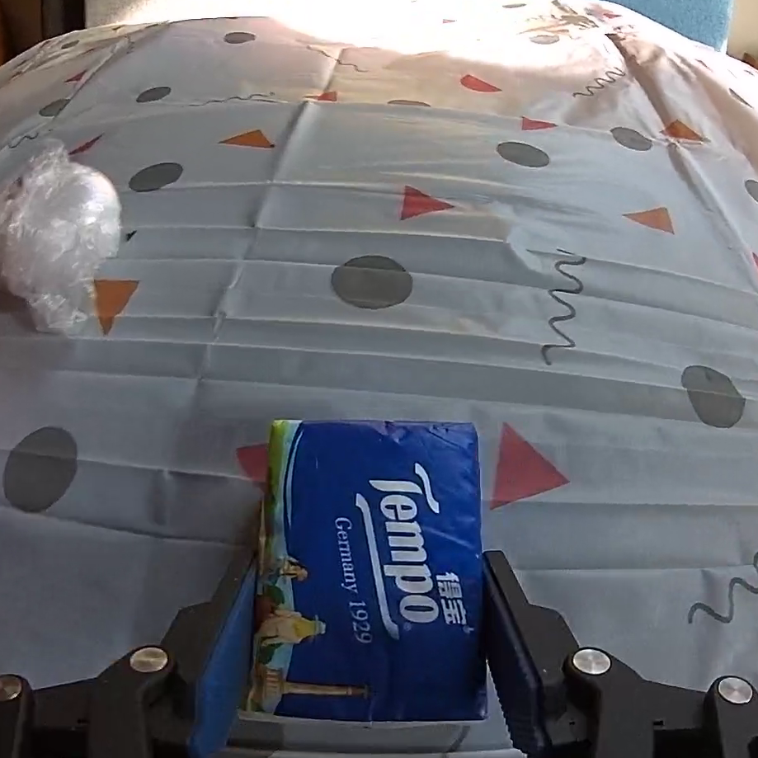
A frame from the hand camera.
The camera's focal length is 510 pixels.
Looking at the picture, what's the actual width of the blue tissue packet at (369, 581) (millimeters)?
50 mm

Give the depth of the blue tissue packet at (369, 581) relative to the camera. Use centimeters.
10.7 cm

